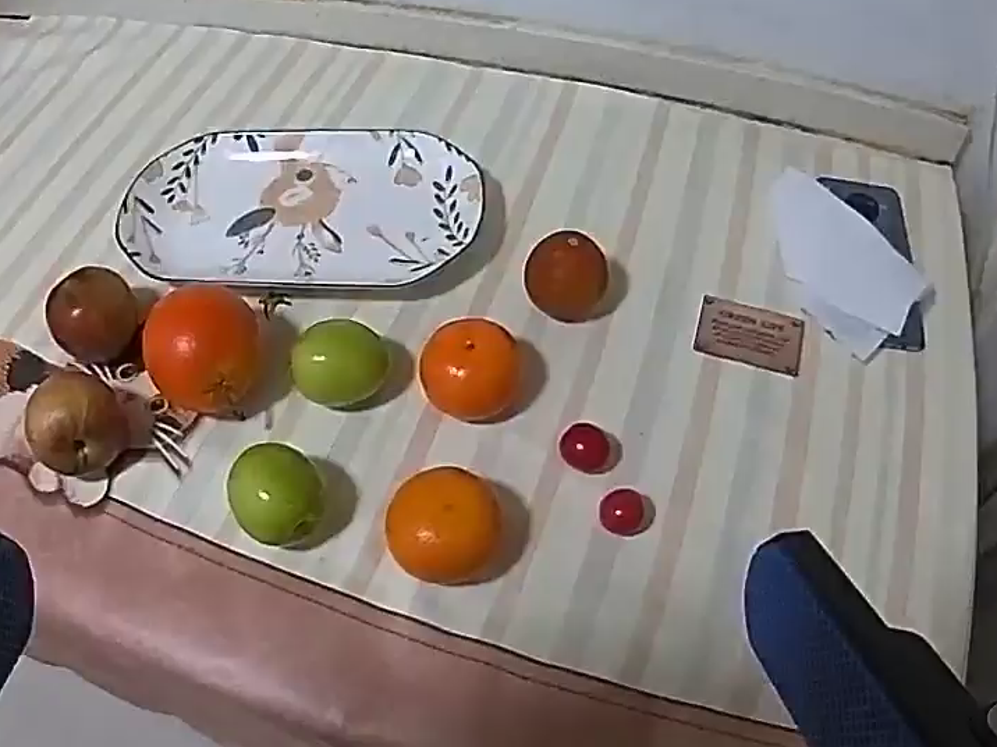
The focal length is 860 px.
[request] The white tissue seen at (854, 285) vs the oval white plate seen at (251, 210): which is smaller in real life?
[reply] the white tissue
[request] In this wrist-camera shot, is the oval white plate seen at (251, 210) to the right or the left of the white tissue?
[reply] left
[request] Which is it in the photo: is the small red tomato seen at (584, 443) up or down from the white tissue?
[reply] down
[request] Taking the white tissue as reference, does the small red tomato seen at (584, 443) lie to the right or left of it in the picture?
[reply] left
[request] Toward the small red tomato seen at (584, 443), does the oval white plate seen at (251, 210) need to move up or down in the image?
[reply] down
